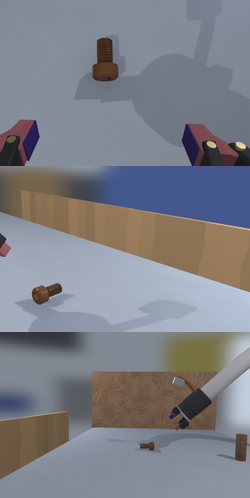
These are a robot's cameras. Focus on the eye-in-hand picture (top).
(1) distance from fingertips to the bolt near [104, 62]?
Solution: 11.4 cm
